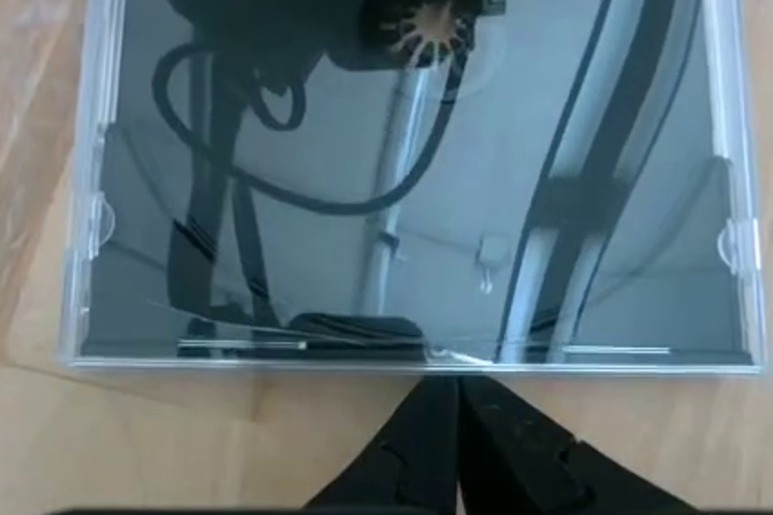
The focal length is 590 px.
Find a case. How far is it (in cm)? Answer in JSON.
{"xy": [444, 246], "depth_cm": 12.1}
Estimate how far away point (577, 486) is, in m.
0.063
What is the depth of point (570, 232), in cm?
12.4
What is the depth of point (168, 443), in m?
0.110
